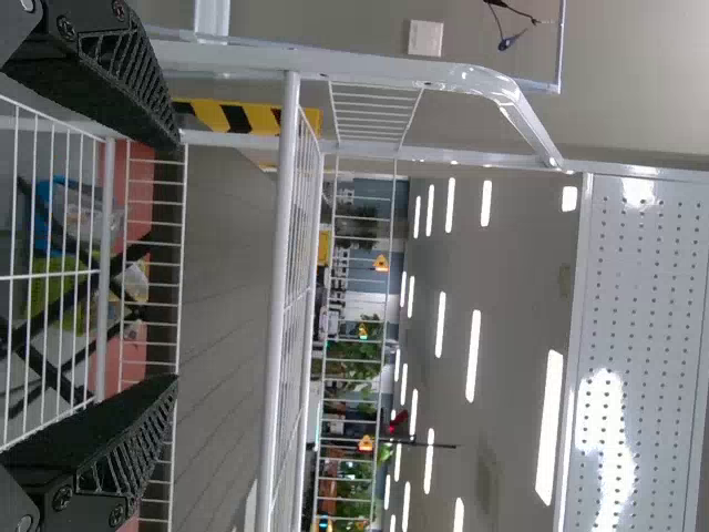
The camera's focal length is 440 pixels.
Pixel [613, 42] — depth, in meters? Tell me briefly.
Somewhere near 1.52 m.

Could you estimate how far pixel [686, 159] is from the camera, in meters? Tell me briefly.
That's 1.55 m.

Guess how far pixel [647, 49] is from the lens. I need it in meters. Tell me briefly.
Pixel [647, 49] sits about 1.52 m away.

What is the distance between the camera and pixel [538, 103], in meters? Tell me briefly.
The depth is 1.53 m.

